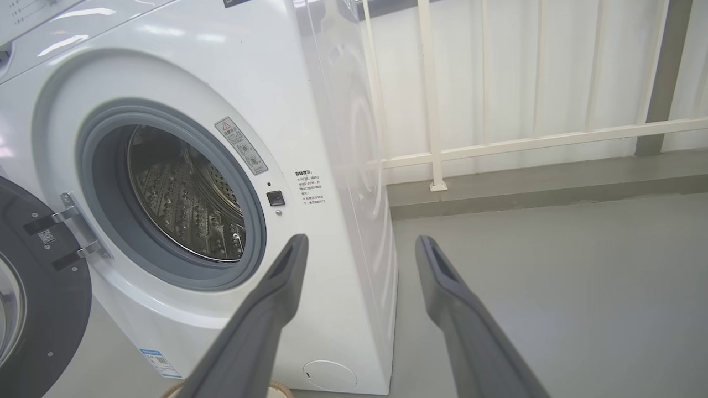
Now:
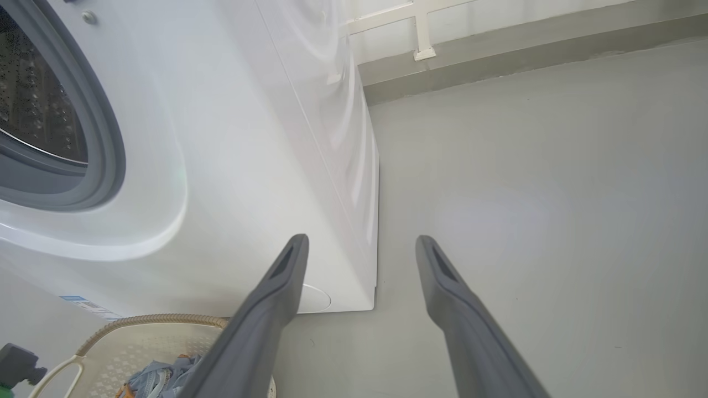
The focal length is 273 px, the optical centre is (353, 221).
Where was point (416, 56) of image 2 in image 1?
[431, 188]
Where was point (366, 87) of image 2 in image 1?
[392, 207]
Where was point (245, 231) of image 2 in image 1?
[314, 319]
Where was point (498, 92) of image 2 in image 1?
[496, 223]
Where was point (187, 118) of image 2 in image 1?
[308, 258]
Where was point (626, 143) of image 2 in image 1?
[594, 278]
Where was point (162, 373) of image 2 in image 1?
out of view
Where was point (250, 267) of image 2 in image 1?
[306, 345]
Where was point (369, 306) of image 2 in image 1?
[385, 391]
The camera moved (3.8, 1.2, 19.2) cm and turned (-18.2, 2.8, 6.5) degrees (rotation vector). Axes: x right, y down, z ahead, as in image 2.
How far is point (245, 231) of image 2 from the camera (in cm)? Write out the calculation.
Same point in image 1: (314, 319)
Lens distortion: small
Without the rotation = (314, 319) rotated by (18.2, -2.8, -6.5) degrees = (309, 233)
Shift in x = 309 - 245 = 64 px
Pixels from centre = 309 - 353 = -44 px
Depth = (focal length * move right - pixels from centre * move ahead) / shift = (273 * 3.8 - (-44) * 19.2) / 64 = (1037.4 - (-844.8)) / 64 = 1882.2 / 64 = 29.4 cm
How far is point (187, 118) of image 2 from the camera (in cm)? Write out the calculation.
Same point in image 1: (308, 258)
Lens distortion: small
Without the rotation = (308, 258) rotated by (18.2, -2.8, -6.5) degrees = (293, 176)
Shift in x = 293 - 187 = 106 px
Pixels from centre = 293 - 353 = -60 px
Depth = (focal length * move right - pixels from centre * move ahead) / shift = (273 * 3.8 - (-60) * 19.2) / 106 = (1037.4 - (-1152)) / 106 = 2189.4 / 106 = 20.7 cm
